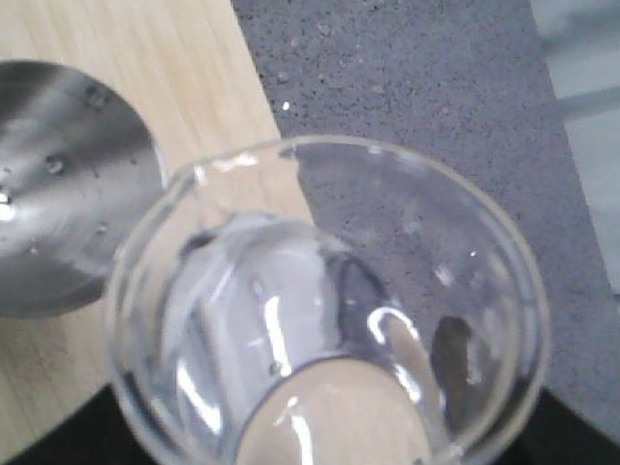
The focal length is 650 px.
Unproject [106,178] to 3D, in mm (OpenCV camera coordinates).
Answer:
(-42, -11, 135)

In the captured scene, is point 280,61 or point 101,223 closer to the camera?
point 101,223

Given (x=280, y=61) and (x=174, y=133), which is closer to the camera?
(x=174, y=133)

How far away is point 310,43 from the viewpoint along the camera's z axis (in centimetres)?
37.2

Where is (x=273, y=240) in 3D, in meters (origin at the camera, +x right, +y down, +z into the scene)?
(-0.007, 0.001, 0.124)

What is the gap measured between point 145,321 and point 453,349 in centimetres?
4.9

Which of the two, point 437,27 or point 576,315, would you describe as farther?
point 576,315

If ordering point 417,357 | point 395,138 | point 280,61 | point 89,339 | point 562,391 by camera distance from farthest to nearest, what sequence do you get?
point 562,391
point 395,138
point 280,61
point 89,339
point 417,357

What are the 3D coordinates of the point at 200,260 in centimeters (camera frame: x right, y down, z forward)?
(-1.9, 0.5, 11.4)

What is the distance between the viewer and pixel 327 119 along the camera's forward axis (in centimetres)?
37.6

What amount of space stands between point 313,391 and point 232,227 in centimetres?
3.5

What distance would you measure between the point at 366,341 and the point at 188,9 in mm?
230

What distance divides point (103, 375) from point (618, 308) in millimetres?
497

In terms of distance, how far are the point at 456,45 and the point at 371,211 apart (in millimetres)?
361

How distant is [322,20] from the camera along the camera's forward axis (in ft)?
1.244

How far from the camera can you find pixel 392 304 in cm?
12.6

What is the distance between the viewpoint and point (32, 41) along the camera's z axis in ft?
0.832

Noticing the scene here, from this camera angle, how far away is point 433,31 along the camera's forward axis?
451 mm

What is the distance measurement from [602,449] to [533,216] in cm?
46.6

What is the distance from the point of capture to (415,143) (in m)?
0.428

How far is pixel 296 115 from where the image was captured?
0.360 m

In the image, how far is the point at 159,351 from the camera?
9.6 cm

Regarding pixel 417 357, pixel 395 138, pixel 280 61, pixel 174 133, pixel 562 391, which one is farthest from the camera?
pixel 562 391
